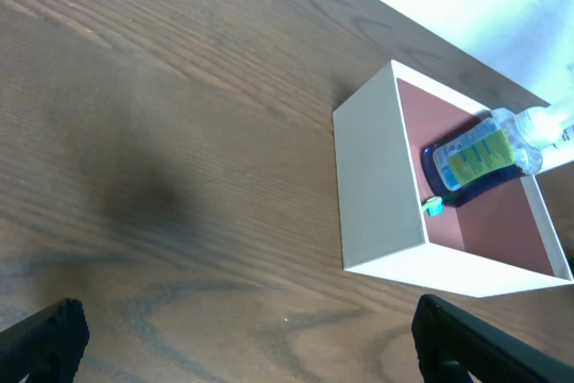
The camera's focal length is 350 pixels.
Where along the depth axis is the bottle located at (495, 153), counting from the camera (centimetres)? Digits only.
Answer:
35.5
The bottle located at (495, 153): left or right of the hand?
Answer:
right
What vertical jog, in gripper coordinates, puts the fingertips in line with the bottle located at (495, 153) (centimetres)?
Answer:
down 4.9
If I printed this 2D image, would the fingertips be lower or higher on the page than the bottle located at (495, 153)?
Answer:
lower
